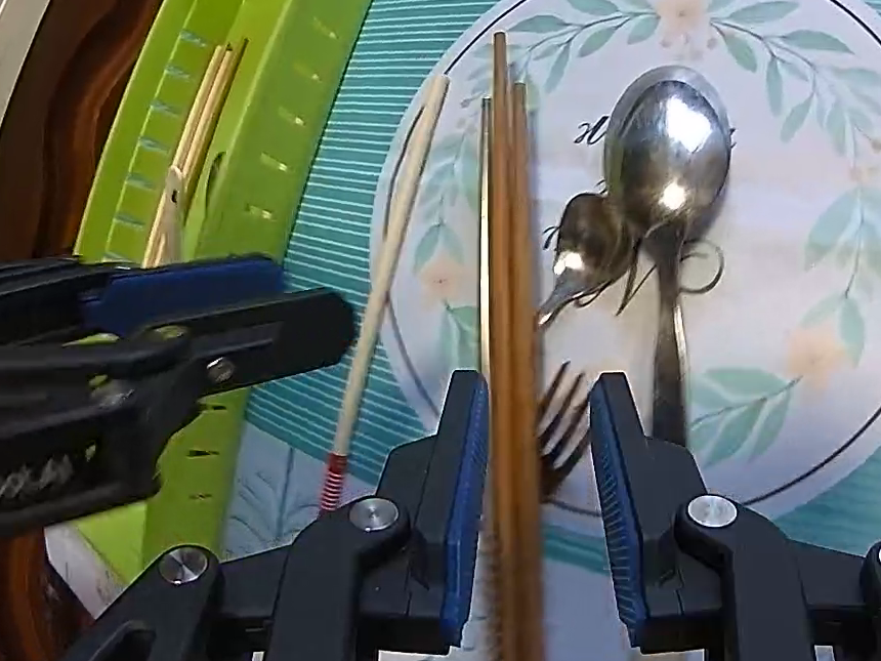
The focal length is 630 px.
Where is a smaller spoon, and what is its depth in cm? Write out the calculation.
Location: (593, 246)
Edges: (555, 257), (621, 272)
Size in pixels = sqrt((621 - 555)^2 + (272 - 257)^2) = 68 px
True size ≈ 2.0 cm
Depth = focal length * true size / size in pixels = 630 * 2.0 / 68 = 18.5 cm
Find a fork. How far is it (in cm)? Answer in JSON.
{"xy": [564, 441], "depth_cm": 18.6}
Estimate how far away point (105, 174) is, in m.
0.262
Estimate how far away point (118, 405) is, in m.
0.081
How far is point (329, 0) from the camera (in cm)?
24.1
